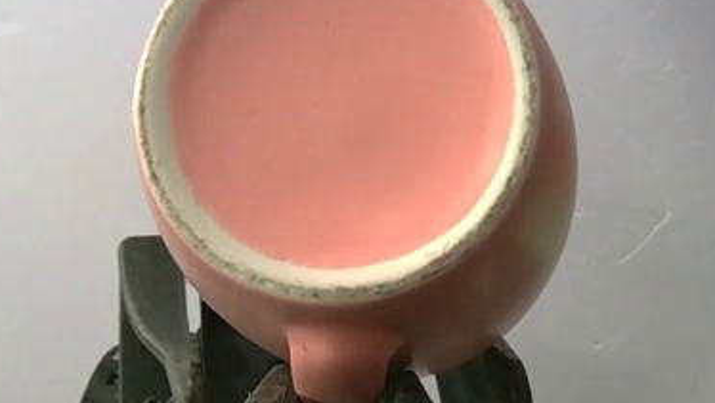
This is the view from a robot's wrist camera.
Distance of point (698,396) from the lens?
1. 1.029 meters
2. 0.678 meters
2
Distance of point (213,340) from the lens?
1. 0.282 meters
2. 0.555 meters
1
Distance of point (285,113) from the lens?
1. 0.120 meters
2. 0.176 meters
1
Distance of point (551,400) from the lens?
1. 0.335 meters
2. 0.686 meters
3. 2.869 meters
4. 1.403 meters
2
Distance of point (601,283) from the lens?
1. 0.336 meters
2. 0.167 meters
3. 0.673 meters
3
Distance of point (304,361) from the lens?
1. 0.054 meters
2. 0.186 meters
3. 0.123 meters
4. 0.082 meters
3
